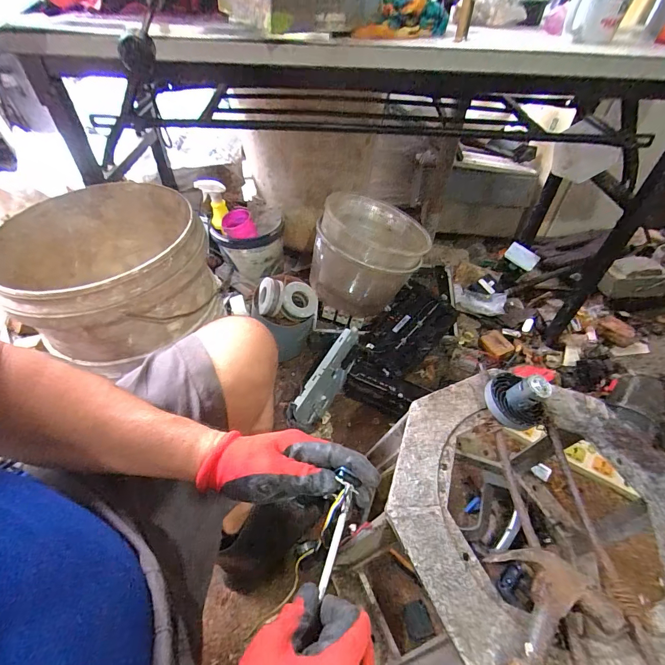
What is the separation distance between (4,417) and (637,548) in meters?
1.08

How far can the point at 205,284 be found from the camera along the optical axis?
0.59m

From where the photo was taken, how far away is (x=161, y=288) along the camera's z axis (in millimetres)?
499

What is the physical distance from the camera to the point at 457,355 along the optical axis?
3.405 ft

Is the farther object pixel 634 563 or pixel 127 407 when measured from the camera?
pixel 634 563

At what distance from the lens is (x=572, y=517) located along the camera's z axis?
0.77m

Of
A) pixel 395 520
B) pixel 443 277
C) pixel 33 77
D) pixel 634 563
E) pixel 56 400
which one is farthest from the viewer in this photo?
pixel 443 277

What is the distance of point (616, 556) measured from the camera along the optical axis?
0.73m

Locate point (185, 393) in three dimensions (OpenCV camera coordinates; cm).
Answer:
(-17.6, 7.2, 42.3)

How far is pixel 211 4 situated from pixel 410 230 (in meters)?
0.69

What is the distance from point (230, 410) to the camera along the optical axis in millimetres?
458

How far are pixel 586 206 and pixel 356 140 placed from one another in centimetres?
89.4

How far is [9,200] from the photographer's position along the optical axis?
1.02 m

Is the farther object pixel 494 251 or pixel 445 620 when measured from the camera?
pixel 494 251

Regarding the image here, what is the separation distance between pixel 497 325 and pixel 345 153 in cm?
69.5

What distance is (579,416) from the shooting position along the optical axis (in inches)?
21.20

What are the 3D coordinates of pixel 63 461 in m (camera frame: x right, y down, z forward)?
(-0.253, 0.121, 0.331)

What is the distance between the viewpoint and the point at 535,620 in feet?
1.16

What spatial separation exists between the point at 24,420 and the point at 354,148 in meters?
1.00

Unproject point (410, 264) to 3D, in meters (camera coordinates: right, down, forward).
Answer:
(0.194, -0.168, 0.872)

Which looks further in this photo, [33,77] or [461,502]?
[461,502]

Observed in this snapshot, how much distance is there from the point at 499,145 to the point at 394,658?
1.49m

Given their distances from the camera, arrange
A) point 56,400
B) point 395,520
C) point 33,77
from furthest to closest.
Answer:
point 33,77
point 395,520
point 56,400
